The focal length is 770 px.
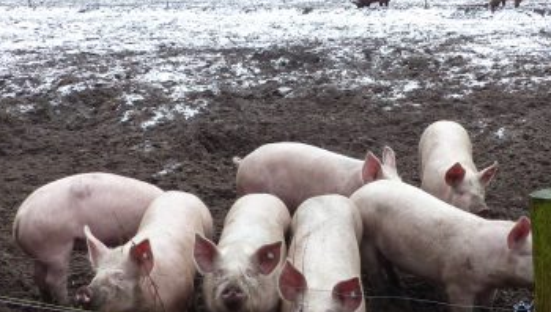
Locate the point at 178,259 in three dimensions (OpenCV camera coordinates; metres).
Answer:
(-0.58, 0.62, 4.73)

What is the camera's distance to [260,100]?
34.8 feet

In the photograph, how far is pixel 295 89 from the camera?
11070 mm

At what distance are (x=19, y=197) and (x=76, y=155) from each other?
1.29 meters

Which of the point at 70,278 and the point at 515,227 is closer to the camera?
the point at 515,227

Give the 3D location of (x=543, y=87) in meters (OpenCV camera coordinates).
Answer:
(3.79, -0.97, 10.71)

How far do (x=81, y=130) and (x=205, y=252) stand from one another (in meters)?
5.61

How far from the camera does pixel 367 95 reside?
1060 centimetres

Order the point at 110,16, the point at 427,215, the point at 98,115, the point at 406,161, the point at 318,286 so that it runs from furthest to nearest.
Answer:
the point at 110,16 > the point at 98,115 > the point at 406,161 > the point at 427,215 > the point at 318,286

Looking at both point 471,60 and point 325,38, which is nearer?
point 471,60

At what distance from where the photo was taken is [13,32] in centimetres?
1716

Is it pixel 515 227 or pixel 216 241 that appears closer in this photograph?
pixel 515 227

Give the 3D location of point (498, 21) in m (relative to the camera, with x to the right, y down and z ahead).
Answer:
(5.01, -3.03, 17.12)

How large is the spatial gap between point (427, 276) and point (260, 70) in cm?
765

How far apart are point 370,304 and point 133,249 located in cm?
172

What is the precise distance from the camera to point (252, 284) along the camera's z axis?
4270 mm

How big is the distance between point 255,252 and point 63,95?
7.00 metres

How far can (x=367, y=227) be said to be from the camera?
5470 mm

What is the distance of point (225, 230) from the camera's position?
4.97 meters

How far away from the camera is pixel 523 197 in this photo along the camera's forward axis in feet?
21.8

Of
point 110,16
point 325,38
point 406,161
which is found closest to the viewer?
point 406,161

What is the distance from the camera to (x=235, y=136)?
8782 millimetres

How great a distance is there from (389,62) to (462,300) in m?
8.27
